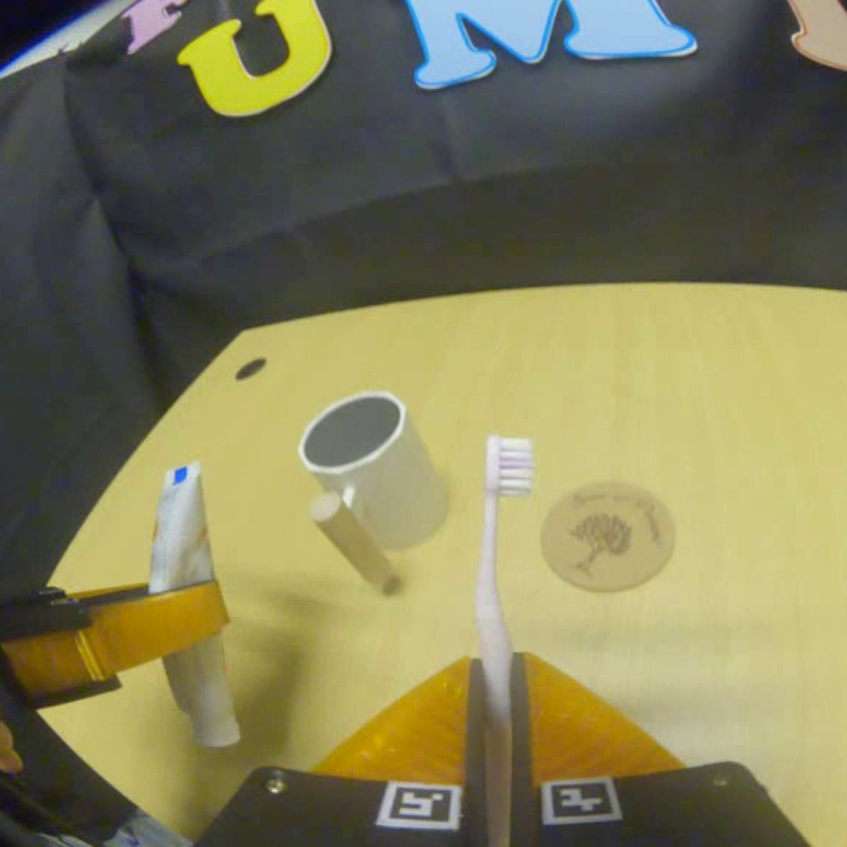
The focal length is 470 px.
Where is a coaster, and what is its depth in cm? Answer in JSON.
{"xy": [607, 536], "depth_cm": 33.2}
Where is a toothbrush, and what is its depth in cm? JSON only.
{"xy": [494, 633], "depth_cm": 14.8}
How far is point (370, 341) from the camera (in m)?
0.637
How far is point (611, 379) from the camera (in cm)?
46.3
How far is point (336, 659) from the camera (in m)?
0.295
